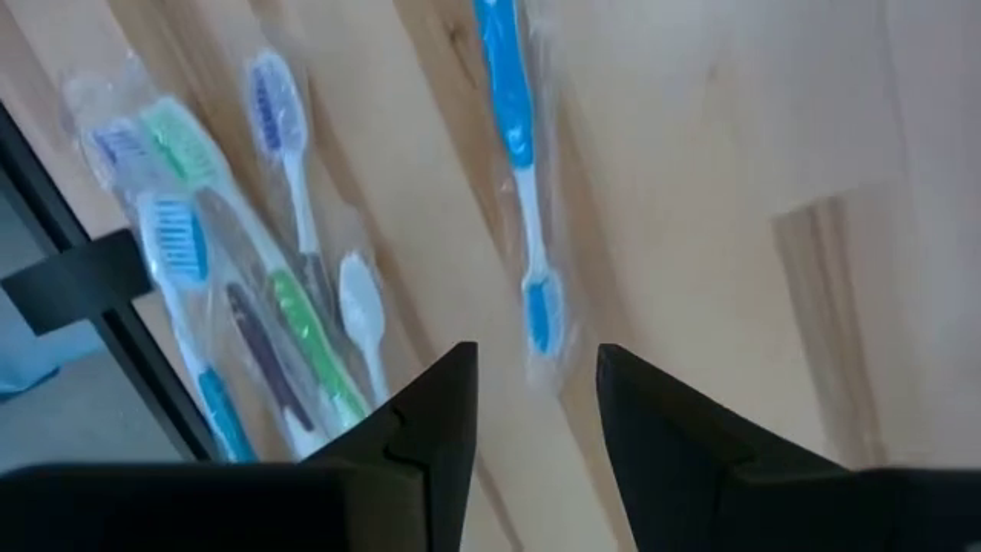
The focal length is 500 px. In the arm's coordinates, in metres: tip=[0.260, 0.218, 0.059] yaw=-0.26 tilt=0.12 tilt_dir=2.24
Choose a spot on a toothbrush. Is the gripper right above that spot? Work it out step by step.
Toothbrush: at (543, 296)
Going straight down, the gripper lands at: (538, 274)
Gap right in the picture ≈ 0.002 m
Gap up in the picture ≈ -0.008 m
Picture right, in the arm's axes = (cos(yaw), sin(yaw)) = (cos(-0.26), sin(-0.26)) = (0.966, -0.257)
Picture up, in the arm's axes = (-sin(yaw), cos(yaw)) = (0.257, 0.966)
Move = gap right × picture right + gap up × picture up = 0.002 × (0.966, -0.257) + (-0.008) × (0.257, 0.966) = (0.000, -0.008) m
Goal = tip + move = (0.260, 0.218) + (0.000, -0.008) = (0.260, 0.210) m
Length of the move = √(0.000² + (-0.008)²) = 0.008 m
Lined up (within 0.02 m)? 0.008 < 0.02, so yes
